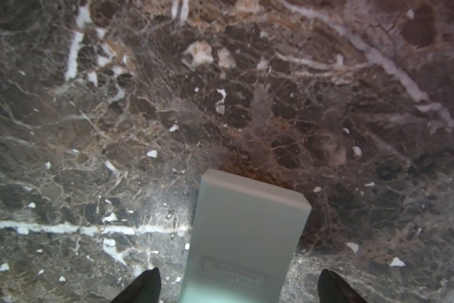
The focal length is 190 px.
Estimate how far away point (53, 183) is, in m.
0.124
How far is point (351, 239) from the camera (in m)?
0.115
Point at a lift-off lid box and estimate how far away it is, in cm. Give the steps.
Position in the image: (245, 235)
Opposite edges: (189, 246), (287, 271)
Span in pixels = sqrt((287 - 189)^2 + (271 - 246)^2) = 101 px
True span ≈ 4.9 cm
Depth = focal length * true span / span in pixels = 190 * 4.9 / 101 = 9.2 cm
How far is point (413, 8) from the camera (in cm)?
9.1
